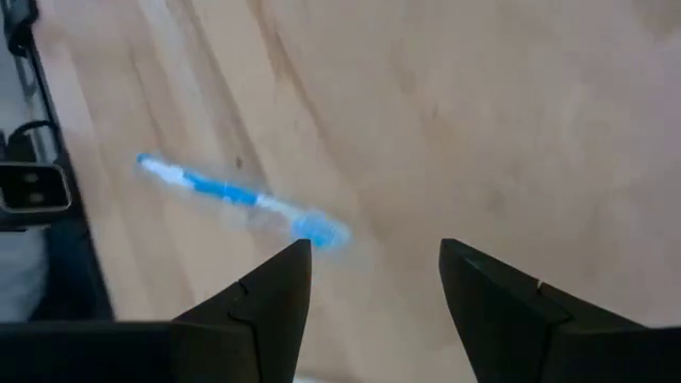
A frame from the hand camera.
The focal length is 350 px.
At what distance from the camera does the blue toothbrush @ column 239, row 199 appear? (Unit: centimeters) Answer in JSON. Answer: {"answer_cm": 22.3}
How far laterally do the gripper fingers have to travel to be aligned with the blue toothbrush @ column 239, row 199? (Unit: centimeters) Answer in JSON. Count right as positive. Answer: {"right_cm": -7.7}
